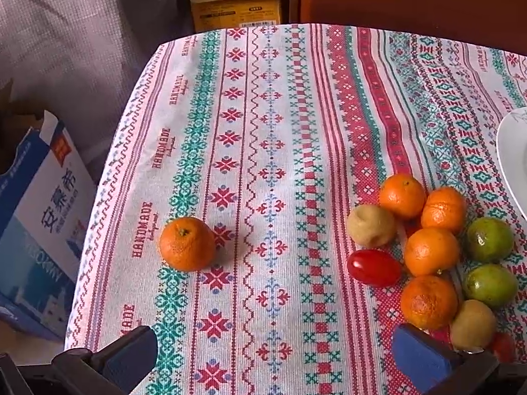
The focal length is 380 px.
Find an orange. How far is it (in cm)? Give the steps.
Pixel: (187, 246)
Endpoints: (158, 244), (214, 244)
Size in the image = 214 - 158 = 56 px
True size ≈ 3.1 cm
Distance = focal length * true size / size in the image = 380 * 3.1 / 56 = 21.0 cm
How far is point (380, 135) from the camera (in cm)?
26.8
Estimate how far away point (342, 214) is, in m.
0.237
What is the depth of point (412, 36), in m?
0.327
